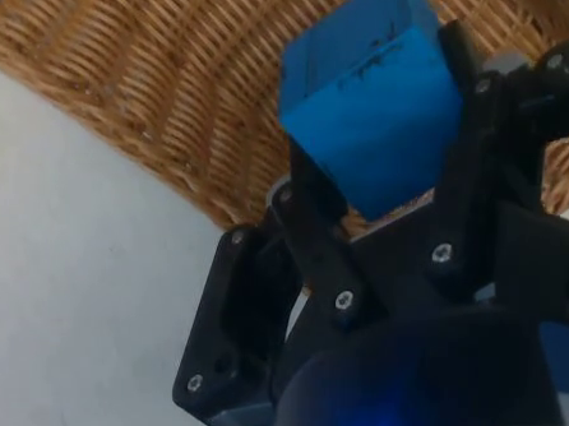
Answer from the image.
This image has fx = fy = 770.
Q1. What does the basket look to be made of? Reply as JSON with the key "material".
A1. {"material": "wicker"}

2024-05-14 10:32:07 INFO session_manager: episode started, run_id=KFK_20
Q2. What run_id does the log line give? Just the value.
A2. KFK_20

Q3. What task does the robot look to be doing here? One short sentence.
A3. It seems to be placing a blue block into a wicker basket or lifting it out.

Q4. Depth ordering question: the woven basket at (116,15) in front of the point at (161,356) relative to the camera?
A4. Yes

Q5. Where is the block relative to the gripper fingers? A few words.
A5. Between the gripper fingers

